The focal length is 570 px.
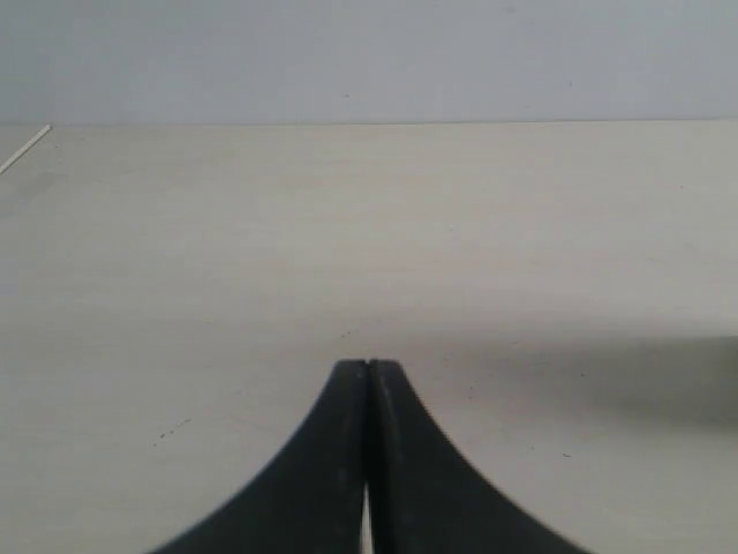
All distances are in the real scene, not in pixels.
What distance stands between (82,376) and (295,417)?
13.8 cm

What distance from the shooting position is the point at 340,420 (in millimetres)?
90

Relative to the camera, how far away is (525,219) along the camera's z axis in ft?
1.612

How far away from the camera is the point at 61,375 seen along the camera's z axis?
35.3 cm

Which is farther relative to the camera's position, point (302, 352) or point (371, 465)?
point (302, 352)

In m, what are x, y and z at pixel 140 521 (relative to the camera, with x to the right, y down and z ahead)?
(-0.109, 0.130, 0.276)

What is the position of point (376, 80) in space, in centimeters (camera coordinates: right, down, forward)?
(1.0, -19.0, 63.0)

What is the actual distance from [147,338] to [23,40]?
0.416m

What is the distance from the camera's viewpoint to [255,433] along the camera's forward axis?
316mm

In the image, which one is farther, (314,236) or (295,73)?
(295,73)

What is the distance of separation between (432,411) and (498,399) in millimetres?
40

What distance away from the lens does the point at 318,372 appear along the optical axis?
0.351m

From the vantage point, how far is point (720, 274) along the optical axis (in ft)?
1.398

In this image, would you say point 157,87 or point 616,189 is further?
point 157,87

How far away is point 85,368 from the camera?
1.171ft

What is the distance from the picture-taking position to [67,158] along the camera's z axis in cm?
59.8

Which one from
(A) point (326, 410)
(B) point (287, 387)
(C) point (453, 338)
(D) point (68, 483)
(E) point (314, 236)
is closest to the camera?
(A) point (326, 410)

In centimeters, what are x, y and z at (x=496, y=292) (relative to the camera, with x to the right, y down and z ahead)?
(9.4, 3.0, 41.1)

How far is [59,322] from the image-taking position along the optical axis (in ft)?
1.286

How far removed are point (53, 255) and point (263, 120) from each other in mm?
286

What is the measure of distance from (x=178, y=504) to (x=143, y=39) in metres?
0.491

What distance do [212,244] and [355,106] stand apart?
0.268 meters

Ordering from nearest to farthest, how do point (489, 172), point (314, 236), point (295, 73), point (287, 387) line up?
point (287, 387)
point (314, 236)
point (489, 172)
point (295, 73)
